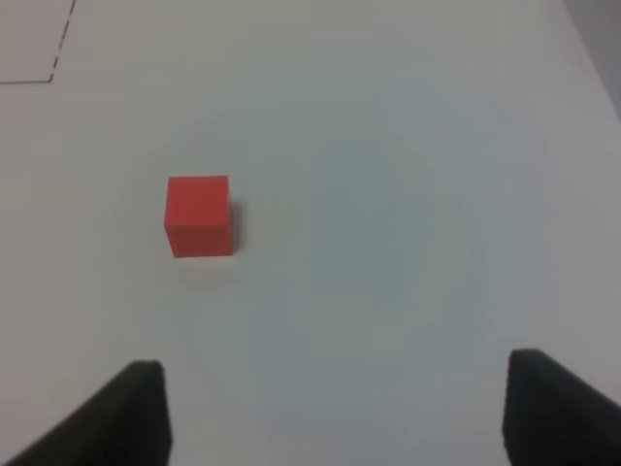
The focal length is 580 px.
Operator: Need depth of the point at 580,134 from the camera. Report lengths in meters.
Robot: 0.476
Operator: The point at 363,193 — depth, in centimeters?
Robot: 44.1
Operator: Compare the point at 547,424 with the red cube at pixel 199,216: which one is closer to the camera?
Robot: point at 547,424
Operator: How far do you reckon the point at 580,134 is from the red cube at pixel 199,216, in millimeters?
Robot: 314
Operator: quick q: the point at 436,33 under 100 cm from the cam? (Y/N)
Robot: Y.
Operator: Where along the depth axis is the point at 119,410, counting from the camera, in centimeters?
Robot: 9.5
